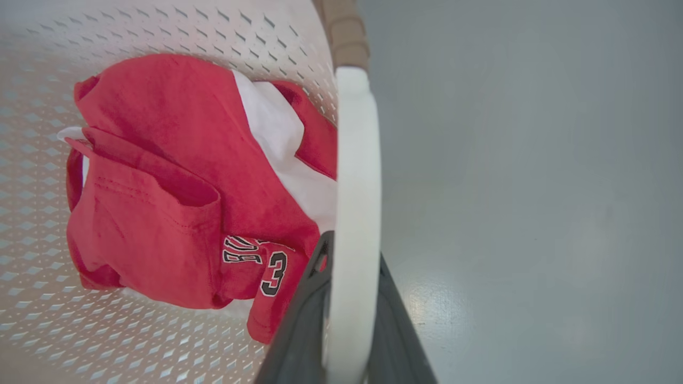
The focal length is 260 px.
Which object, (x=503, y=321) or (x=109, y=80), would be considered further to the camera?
(x=503, y=321)

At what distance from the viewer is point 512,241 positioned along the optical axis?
0.183 metres

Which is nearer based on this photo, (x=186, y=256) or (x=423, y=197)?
(x=186, y=256)

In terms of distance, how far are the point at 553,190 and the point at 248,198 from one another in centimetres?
20.2

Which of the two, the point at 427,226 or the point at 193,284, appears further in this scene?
the point at 427,226

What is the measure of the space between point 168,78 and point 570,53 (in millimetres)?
258

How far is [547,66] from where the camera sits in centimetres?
17.0

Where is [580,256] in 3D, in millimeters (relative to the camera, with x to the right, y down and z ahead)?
(166, 44, 172)

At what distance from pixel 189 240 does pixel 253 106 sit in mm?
84

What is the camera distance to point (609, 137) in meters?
0.164

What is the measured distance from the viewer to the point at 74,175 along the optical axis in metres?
0.185

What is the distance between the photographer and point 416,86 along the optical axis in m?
0.191

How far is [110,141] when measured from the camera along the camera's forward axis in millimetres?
153

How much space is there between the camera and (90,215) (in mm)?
158

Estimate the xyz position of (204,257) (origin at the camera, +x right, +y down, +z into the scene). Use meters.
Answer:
(-0.080, 0.038, 0.151)

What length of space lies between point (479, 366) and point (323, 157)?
0.642ft

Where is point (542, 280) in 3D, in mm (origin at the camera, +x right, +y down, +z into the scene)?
(143, 62, 179)

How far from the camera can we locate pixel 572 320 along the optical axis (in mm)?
175

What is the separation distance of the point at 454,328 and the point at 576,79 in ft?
0.642

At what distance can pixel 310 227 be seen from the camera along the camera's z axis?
6.05 inches

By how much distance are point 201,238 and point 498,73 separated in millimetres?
222
